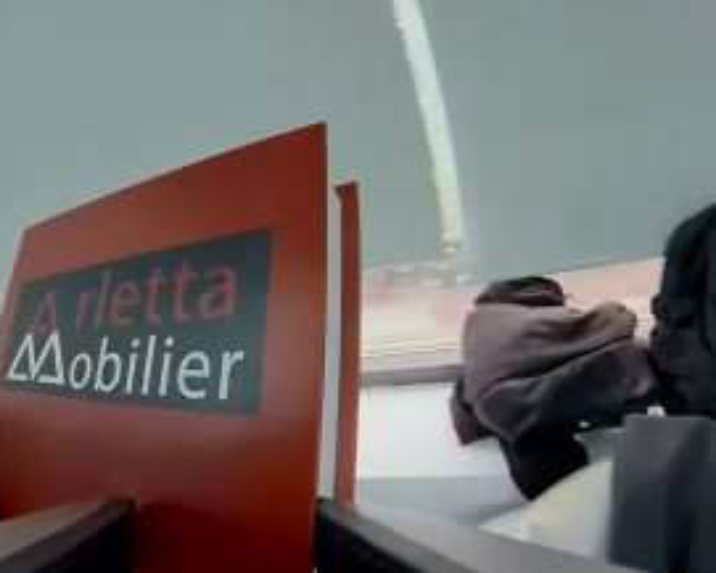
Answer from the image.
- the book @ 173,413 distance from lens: 11 centimetres
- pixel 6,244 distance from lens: 86 centimetres
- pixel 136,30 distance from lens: 64 centimetres
